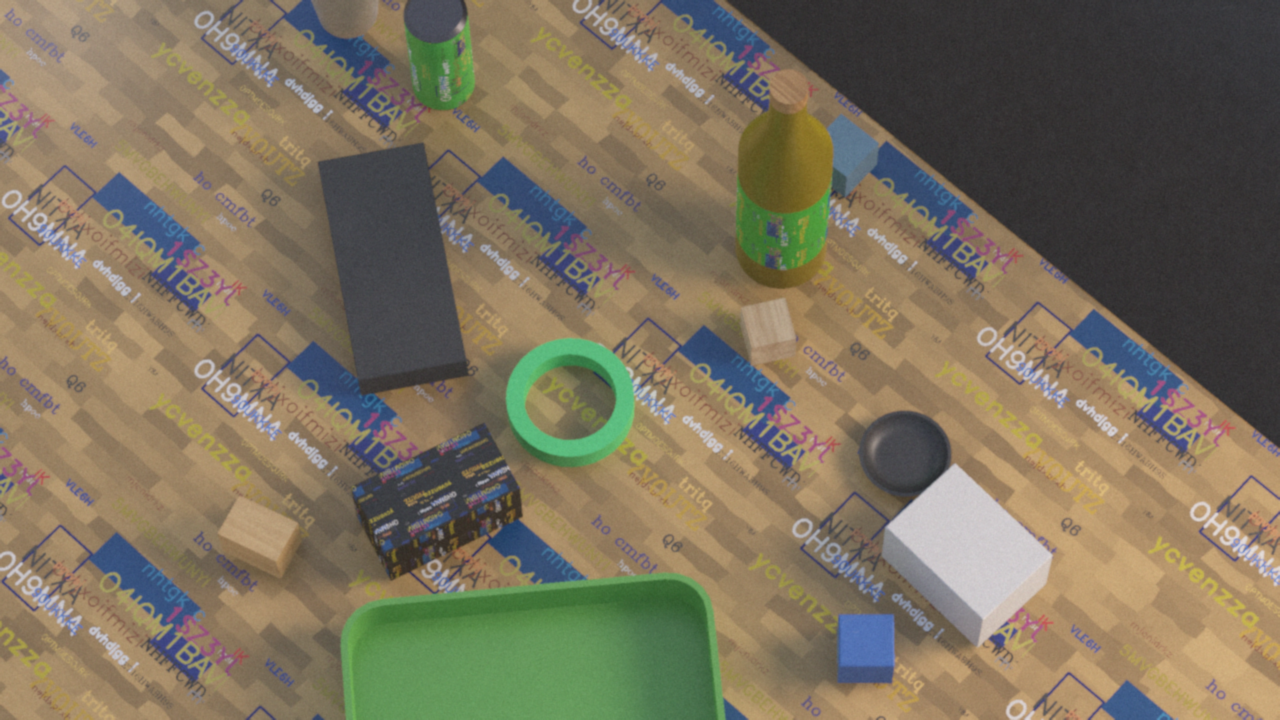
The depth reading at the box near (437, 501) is 3.39 m.
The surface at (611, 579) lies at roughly 3.39 m from the camera.
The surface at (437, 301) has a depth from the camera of 3.50 m.
